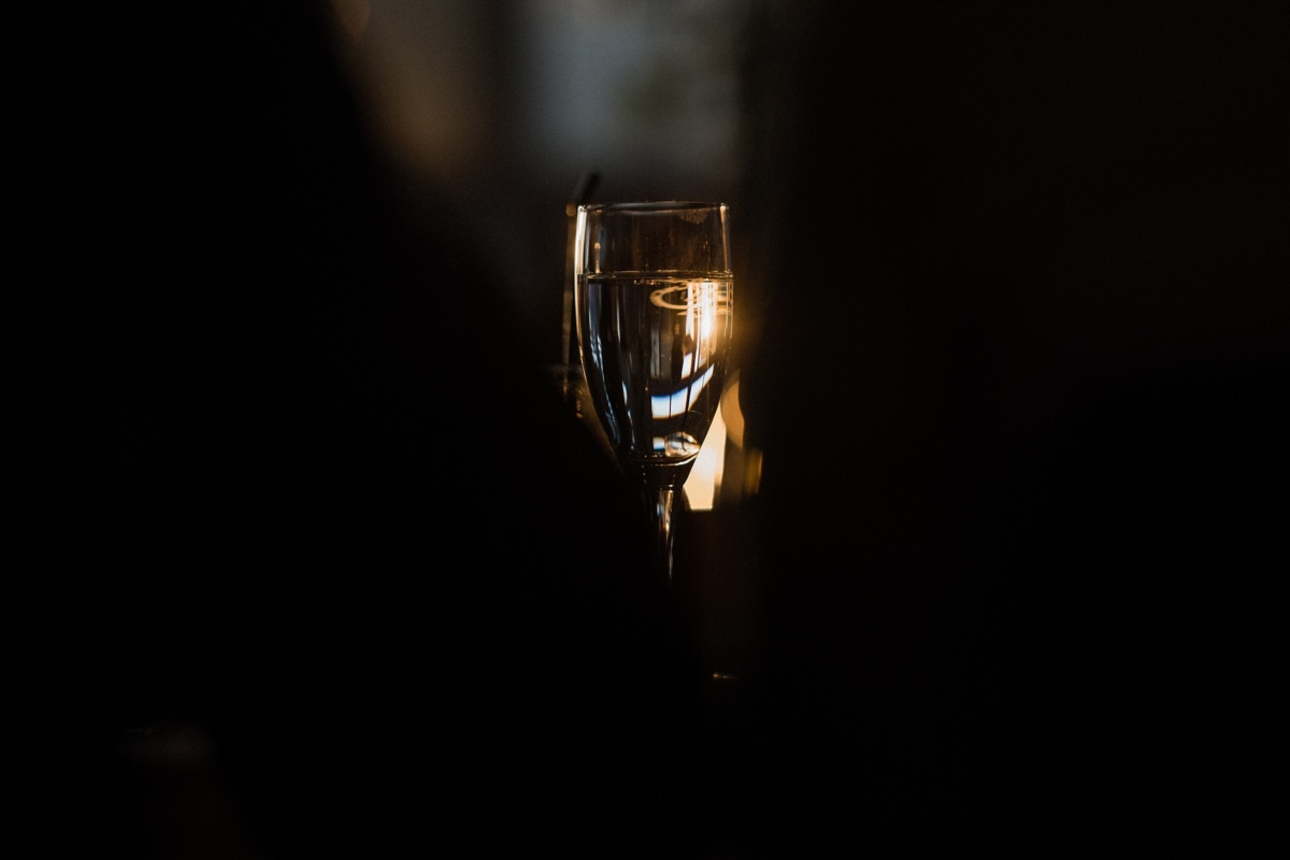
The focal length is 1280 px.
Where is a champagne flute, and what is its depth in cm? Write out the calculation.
Pixel: (654, 338)
Edge pixels: (651, 204), (667, 583)
Size in pixels = √((667 - 651)² + (583 - 204)²) = 379 px
Physical size ≈ 13.0 cm
Depth = focal length × physical size / size in pixels = 1280 × 13.0 / 379 = 43.9 cm
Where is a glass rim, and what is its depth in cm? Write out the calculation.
Pixel: (653, 205)
Edge pixels: (578, 206), (729, 204)
Size in pixels = √((729 - 578)² + (206 - 204)²) = 151 px
Physical size ≈ 5.1 cm
Depth = focal length × physical size / size in pixels = 1280 × 5.1 / 151 = 43.2 cm
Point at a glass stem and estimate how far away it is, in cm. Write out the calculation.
Pixel: (662, 528)
Edge pixels: (658, 487), (669, 587)
Size in pixels = √((669 - 658)² + (587 - 487)²) = 101 px
Physical size ≈ 3.4 cm
Depth = focal length × physical size / size in pixels = 1280 × 3.4 / 101 = 43.1 cm
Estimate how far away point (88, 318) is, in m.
0.558
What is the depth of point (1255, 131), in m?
0.318
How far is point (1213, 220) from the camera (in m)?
0.326
